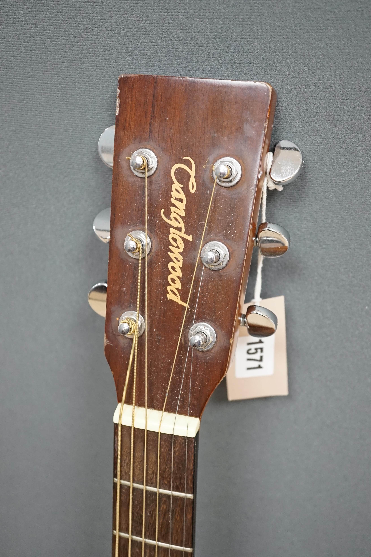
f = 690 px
the guitar tuning peg near (285, 162) est. width (millimeters): 15
the fret wire near (155, 489) width, estimated (millimeters): 3
bigger of the white string tie near (263, 220) and the fret wire near (155, 489): white string tie
the white string tie near (263, 220) z distance from camera (millimeters): 381
true width of the paper auction tag near (261, 360) (millimeters): 33
